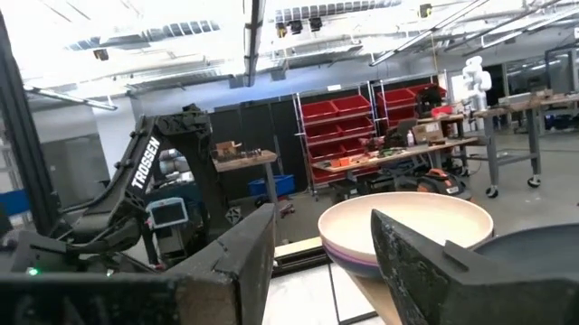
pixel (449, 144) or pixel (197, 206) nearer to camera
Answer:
pixel (197, 206)
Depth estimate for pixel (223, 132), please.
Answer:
It's 3.90 metres away.
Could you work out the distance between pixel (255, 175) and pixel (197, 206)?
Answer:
The distance is about 1.43 metres.
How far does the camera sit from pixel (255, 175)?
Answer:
Looks like 4.03 metres.
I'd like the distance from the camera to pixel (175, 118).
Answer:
I'd say 0.54 metres.
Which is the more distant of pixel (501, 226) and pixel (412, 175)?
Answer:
Pixel (412, 175) is farther.
